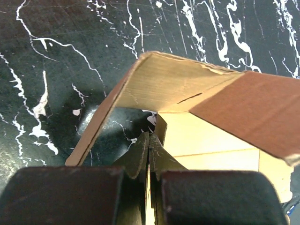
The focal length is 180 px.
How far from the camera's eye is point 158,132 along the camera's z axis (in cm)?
18.0

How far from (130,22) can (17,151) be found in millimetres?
142

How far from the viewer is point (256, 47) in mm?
265

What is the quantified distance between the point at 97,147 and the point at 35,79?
0.236 feet

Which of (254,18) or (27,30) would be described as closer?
(27,30)

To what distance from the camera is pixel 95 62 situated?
15.6 centimetres

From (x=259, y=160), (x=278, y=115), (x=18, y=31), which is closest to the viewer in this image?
(x=278, y=115)

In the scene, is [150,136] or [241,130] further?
[150,136]

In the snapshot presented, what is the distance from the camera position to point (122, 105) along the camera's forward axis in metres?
0.163

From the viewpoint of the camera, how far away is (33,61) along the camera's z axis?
0.135m

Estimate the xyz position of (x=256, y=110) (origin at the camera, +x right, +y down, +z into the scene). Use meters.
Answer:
(0.039, -0.002, 0.067)

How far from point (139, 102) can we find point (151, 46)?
0.209ft

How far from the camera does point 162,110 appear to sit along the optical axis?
0.590 ft

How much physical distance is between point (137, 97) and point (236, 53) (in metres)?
0.173

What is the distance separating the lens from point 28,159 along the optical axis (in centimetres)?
13.3

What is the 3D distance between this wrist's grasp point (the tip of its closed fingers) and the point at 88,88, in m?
0.065

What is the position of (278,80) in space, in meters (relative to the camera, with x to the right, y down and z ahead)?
(0.053, -0.014, 0.075)

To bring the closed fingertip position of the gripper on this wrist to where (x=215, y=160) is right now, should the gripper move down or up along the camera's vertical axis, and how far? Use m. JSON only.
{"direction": "down", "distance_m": 0.036}

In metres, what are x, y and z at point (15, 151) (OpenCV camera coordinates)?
(-0.097, 0.027, 0.129)

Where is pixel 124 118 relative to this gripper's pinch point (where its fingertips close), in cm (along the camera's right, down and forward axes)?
(-2.2, -1.5, 1.9)

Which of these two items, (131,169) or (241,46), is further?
(241,46)

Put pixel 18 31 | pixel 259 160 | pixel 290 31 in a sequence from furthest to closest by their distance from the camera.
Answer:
pixel 290 31 → pixel 259 160 → pixel 18 31

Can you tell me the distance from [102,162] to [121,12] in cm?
13.7

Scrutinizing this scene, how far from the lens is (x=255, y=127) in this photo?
6.0 centimetres

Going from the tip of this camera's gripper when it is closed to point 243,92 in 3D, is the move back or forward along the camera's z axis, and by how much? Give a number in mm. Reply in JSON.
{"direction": "back", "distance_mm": 71}

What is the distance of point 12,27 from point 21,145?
0.278 feet

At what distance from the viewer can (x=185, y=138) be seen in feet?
0.641
